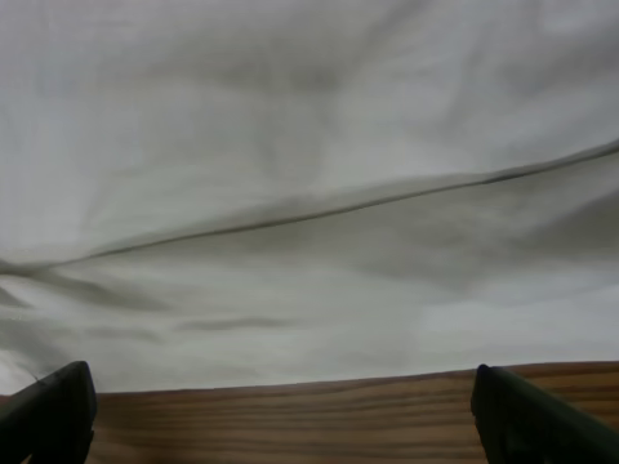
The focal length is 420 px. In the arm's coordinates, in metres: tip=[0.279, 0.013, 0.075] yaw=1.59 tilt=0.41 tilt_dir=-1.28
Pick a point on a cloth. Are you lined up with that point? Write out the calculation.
Cloth: at (237, 192)
Going straight down, the gripper lands at: (380, 213)
Gap right in the picture ≈ -0.065 m
Gap up in the picture ≈ -0.003 m
Picture right, in the arm's axes = (cos(yaw), sin(yaw)) = (cos(1.59), sin(1.59)) = (-0.019, 1.000)
Picture up, in the arm's axes = (-sin(yaw), cos(yaw)) = (-1.000, -0.019)
Move = gap right × picture right + gap up × picture up = -0.065 × (-0.019, 1.000) + (-0.003) × (-1.000, -0.019) = (0.004, -0.065) m
Goal = tip + move = (0.279, 0.013) + (0.004, -0.065) = (0.283, -0.052) m
Length of the move = √(0.004² + (-0.065)²) = 0.065 m
Lined up (within 0.02 m)? 0.065 ≥ 0.02, so no
